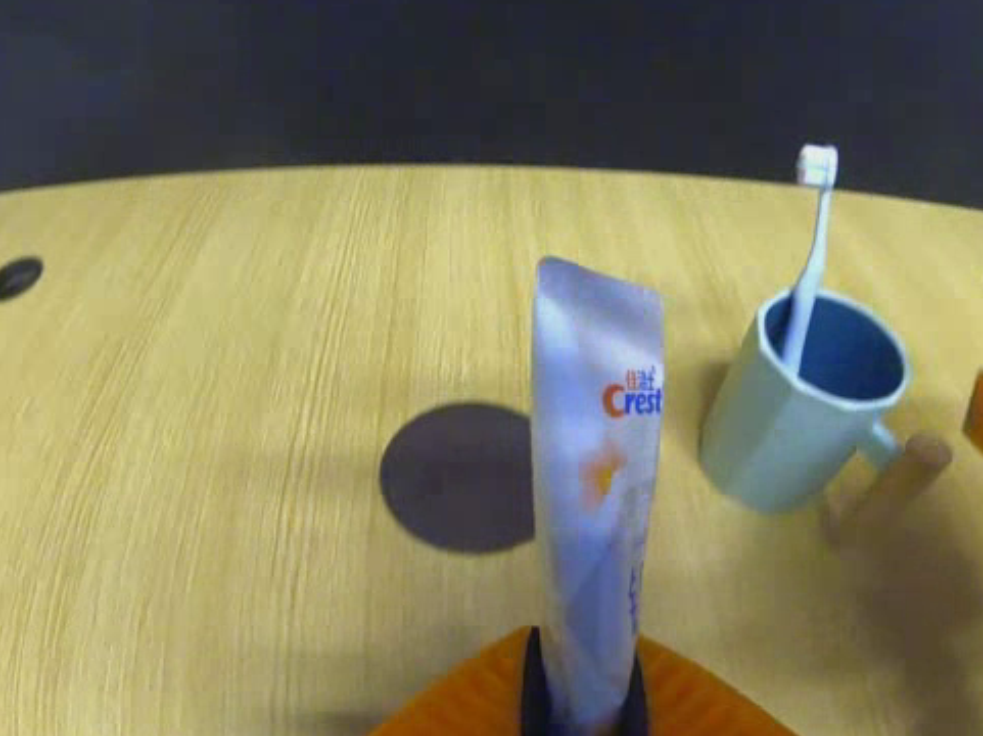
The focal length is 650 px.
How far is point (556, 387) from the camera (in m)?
0.104
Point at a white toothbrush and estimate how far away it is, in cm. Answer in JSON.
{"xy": [800, 299], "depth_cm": 28.8}
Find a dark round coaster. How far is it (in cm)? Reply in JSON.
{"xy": [456, 467], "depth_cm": 31.6}
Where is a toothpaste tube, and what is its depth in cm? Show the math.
Location: (591, 309)
Endpoints: (537, 515), (649, 517)
Apparent size = sqrt((649 - 537)**2 + (517 - 515)**2) = 112 px
True size ~ 1.9 cm
Distance from the camera = focal length * true size / apparent size = 650 * 1.9 / 112 = 11.0 cm
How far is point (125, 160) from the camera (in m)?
0.436
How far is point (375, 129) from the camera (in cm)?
47.9
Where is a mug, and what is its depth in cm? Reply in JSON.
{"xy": [791, 422], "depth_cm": 27.4}
